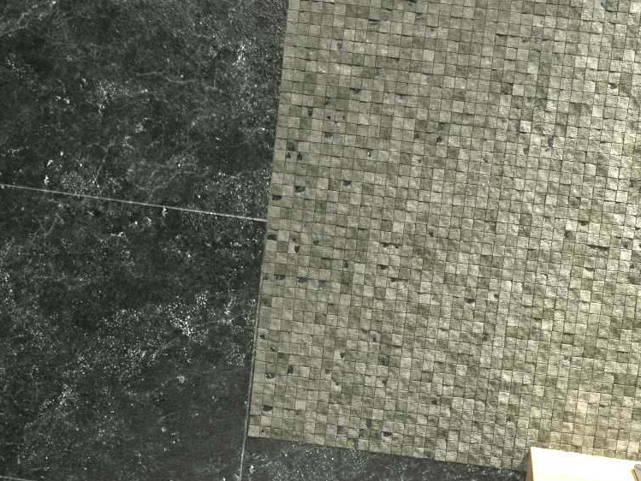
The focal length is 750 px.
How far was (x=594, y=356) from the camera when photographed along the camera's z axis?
1.28m

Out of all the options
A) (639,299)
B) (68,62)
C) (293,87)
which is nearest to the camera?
(639,299)

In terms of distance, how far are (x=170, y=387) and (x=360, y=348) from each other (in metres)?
0.36

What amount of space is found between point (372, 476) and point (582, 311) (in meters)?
0.50

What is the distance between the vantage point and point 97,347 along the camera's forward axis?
1.50 meters

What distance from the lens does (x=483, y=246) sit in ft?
4.29

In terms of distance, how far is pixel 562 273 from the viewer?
128 centimetres

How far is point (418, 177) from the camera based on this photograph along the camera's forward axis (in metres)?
1.32

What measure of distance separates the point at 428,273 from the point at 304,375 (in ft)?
0.98

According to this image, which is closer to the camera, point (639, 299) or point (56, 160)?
point (639, 299)

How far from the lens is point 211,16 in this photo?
1383mm

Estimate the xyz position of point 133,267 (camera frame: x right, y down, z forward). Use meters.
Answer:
(-0.33, 0.05, 1.47)

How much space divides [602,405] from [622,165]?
1.43ft

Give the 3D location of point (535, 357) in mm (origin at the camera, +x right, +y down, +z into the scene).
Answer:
(382, 212, 1304)

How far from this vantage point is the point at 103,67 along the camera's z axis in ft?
4.73

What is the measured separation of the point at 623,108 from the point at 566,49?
143mm

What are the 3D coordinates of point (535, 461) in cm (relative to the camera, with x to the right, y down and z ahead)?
(37, 39, 126)

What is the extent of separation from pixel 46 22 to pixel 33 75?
0.10 m

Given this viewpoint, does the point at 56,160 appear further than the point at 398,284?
Yes

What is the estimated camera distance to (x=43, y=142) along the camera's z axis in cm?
148

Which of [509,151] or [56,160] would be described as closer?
[509,151]

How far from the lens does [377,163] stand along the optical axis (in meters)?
1.34

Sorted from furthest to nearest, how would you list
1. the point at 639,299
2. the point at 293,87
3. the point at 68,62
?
the point at 68,62 → the point at 293,87 → the point at 639,299
